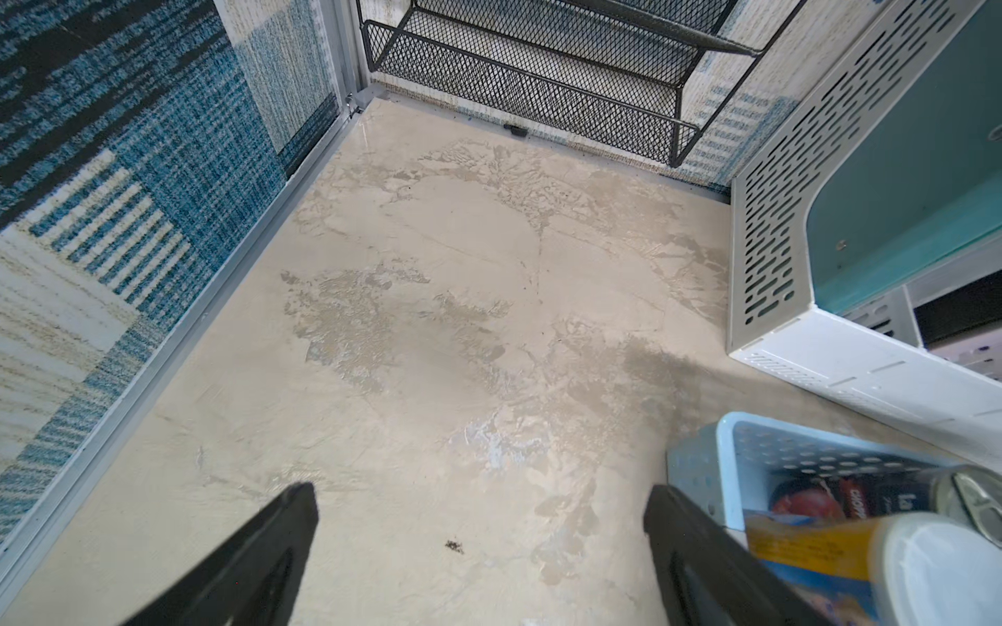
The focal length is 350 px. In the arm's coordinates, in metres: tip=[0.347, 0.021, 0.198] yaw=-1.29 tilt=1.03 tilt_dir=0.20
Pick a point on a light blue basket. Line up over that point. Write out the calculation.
Light blue basket: pixel (746, 453)
Spot straight below the gripper: (452, 524)
Offset right in the image: about 0.219 m
Offset up in the image: about 0.042 m
Image right, in the arm's axes = (cos(yaw), sin(yaw)) = (cos(-1.29), sin(-1.29)) = (0.277, -0.961)
Image up, in the arm's axes = (-sin(yaw), cos(yaw)) = (0.961, 0.277)
Move = offset right * image right + offset up * image up = 0.219 * (0.277, -0.961) + 0.042 * (0.961, 0.277) = (0.101, -0.199) m
Target = tip + move = (0.347, 0.021) + (0.101, -0.199) = (0.448, -0.178) m
Length of the move = sqrt(0.101^2 + (-0.199)^2) = 0.223 m
Already lined up (within 0.02 m)? 0.223 >= 0.02, so no
